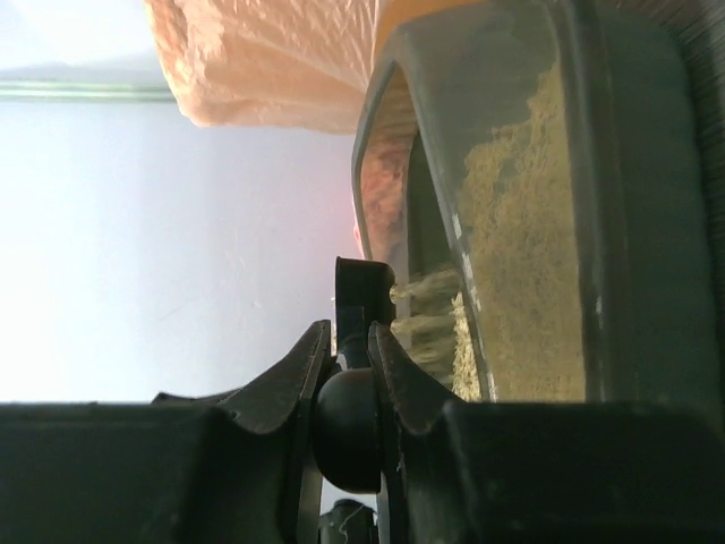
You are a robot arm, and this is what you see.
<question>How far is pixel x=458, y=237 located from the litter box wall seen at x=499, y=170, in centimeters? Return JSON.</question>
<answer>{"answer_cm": 2.6}</answer>
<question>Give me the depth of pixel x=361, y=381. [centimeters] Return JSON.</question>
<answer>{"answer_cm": 9.7}</answer>
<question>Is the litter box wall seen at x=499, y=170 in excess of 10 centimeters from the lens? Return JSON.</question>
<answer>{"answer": true}</answer>
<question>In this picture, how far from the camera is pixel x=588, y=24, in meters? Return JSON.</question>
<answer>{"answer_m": 0.144}</answer>
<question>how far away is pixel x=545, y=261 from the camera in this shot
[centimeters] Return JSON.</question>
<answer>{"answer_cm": 14.6}</answer>
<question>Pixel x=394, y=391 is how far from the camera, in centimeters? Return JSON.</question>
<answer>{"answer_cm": 8.6}</answer>
